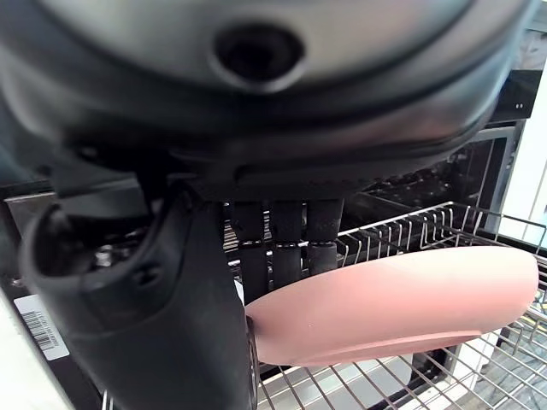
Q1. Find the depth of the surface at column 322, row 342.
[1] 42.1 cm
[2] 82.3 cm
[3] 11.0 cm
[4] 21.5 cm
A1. 3

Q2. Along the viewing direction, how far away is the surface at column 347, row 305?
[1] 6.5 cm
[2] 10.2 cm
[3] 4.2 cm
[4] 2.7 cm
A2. 2

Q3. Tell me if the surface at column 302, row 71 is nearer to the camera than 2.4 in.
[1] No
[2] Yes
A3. 2

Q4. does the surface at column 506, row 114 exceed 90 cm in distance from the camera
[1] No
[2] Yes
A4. 1

